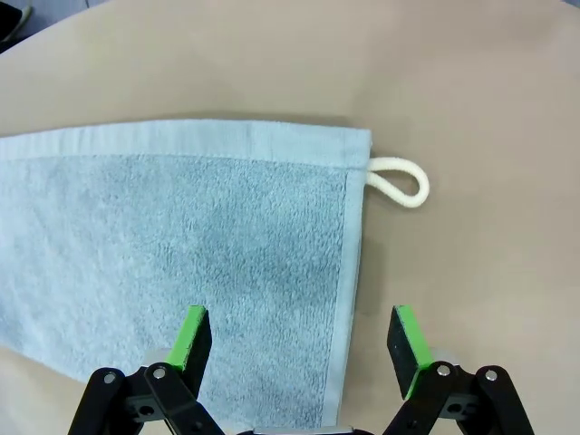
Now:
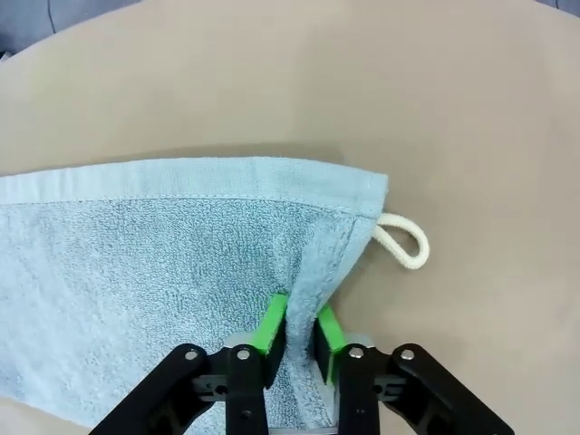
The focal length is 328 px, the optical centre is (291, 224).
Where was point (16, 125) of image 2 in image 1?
[45, 90]
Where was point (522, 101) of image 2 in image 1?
[517, 87]
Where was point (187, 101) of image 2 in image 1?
[197, 73]
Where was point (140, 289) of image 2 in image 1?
[135, 240]
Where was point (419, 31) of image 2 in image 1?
[414, 17]
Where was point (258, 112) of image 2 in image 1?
[260, 85]
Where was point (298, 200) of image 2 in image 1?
[289, 160]
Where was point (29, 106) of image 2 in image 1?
[58, 74]
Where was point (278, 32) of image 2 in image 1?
[283, 15]
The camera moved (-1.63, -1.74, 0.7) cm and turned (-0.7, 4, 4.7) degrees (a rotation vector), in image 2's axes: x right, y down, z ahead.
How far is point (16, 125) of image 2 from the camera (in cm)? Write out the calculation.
Match in image 1: (45, 90)
Lens distortion: too large to triangulate
Estimated depth ~ 14.6 cm
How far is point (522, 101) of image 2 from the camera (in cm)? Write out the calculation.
Match in image 1: (517, 87)
Lens distortion: too large to triangulate
Estimated depth ~ 12.4 cm
